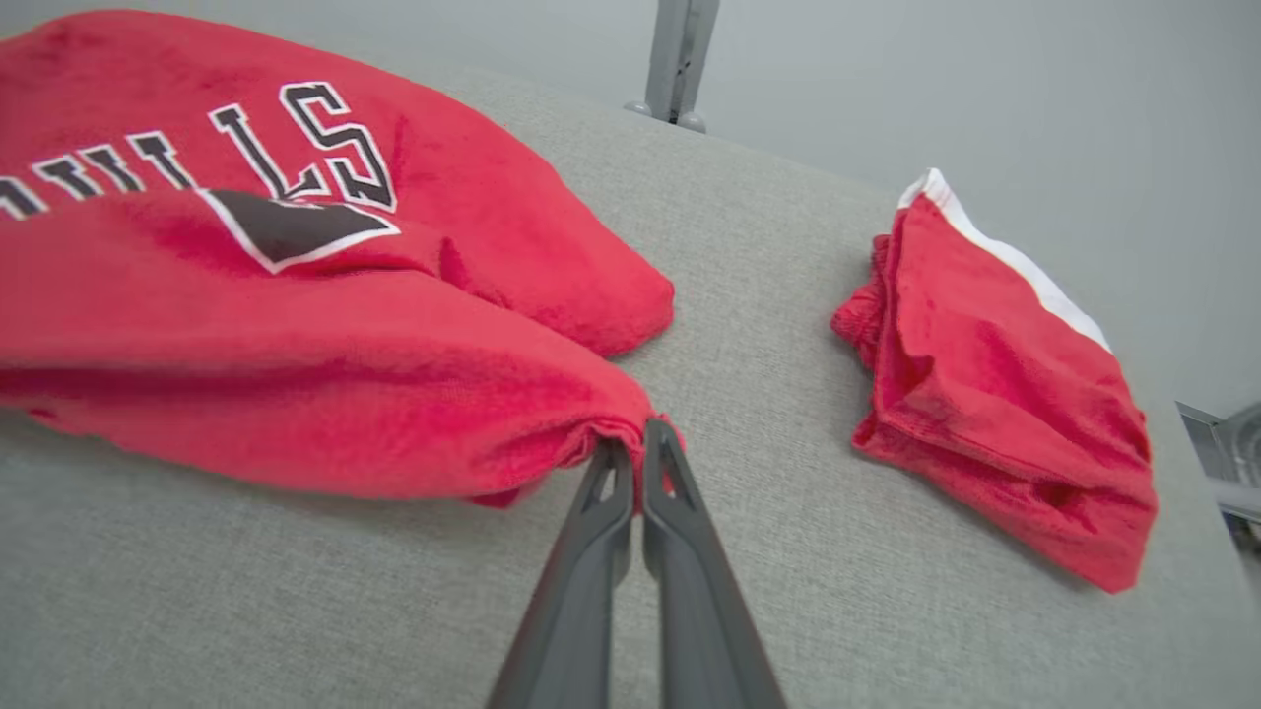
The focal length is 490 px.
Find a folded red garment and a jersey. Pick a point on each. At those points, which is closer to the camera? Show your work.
Folded red garment: pixel (995, 385), depth ≈ 20.2 cm
Jersey: pixel (296, 325), depth ≈ 12.8 cm
Comparison: 12.8 < 20.2
Closer: jersey
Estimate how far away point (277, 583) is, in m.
0.16
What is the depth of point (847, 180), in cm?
36.1
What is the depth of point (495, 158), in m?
0.22
